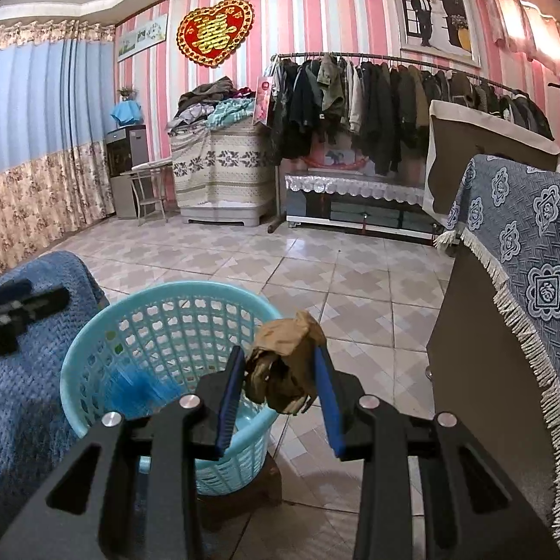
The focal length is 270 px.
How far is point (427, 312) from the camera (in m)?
1.054
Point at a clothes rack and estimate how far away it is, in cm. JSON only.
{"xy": [385, 108], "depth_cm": 125.3}
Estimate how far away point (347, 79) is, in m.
1.269
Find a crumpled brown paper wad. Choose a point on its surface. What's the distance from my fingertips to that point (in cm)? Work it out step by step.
Where the fingertips would meet: at (280, 356), depth ≈ 12.9 cm
Crumpled brown paper wad: at (284, 366), depth ≈ 11.8 cm
Forward = object depth - fingertip depth = 11.8 - 12.9 = -1.1 cm
Right of the fingertips ≈ 0.2 cm
Down from the fingertips ≈ 0.2 cm
Distance = sqrt(forward^2 + right^2 + down^2) = sqrt((-1.1)^2 + 0.2^2 + 0.2^2) = 1.1 cm
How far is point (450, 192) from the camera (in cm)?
125.7
